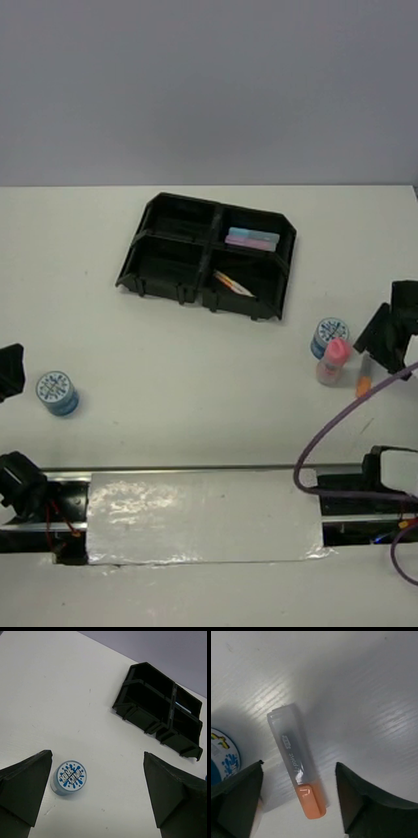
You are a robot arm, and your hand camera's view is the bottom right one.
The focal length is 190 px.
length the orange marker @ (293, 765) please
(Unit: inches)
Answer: Somewhere around 4.6 inches.
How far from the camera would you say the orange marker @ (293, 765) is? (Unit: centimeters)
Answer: About 17.5 centimeters.
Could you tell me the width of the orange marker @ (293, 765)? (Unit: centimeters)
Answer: I'd estimate 2.7 centimeters.
